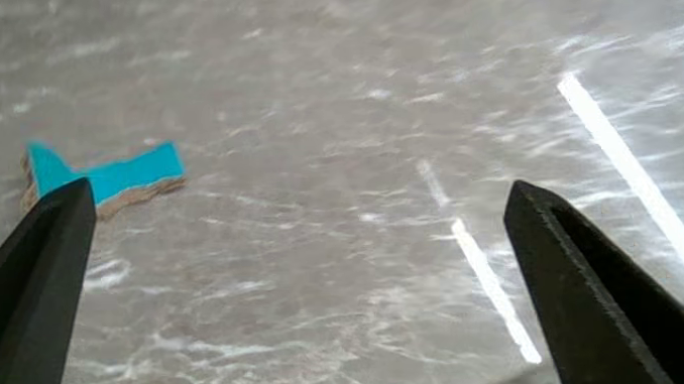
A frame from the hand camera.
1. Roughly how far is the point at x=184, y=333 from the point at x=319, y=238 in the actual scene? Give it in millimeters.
roughly 101 mm
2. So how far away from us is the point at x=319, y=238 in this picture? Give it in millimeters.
roughly 402 mm
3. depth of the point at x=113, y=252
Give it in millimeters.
roughly 366 mm
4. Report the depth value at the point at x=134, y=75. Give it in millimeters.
roughly 436 mm
